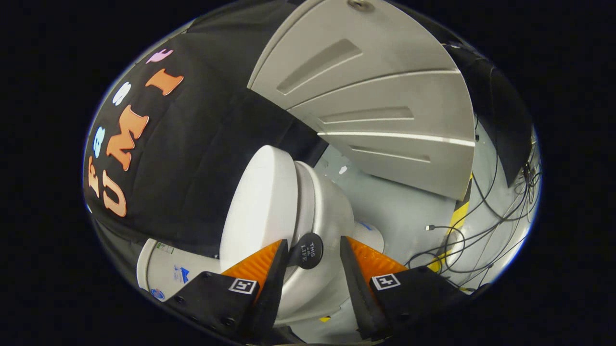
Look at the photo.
I'd like the distance from the camera to the spot at [197, 217]. [inches] Round it. Reply in plain English.
Answer:
It's about 32 inches away.
From where this photo was taken, how far away is the spot at [317, 147]? [inches] Round it. Reply in plain English.
Answer:
Roughly 42 inches.
Depth to the spot at [285, 80], please. [inches] Round it. Reply in plain English.
Answer:
Looks like 9 inches.
The spot at [429, 247] or the spot at [203, 84]: which one is nearer the camera? Reply in plain English.
Answer:
The spot at [429, 247] is closer.
Give me the depth of the spot at [236, 121]. [inches] Round it. Reply in plain English.
Answer:
It's about 29 inches away.
How far into the scene is the spot at [187, 198], counting from the camera? [inches] Round it. Reply in plain English.
Answer:
Depth: 29 inches.
How distant is the spot at [203, 84] from the spot at [187, 198]? [inches] Round it. Reply in plain English.
Answer:
About 30 inches, straight-line.
Please compute the straight-line distance between the spot at [317, 147] and the spot at [236, 121]. [inches] Round it. Reply in plain English.
Answer:
23 inches or so.
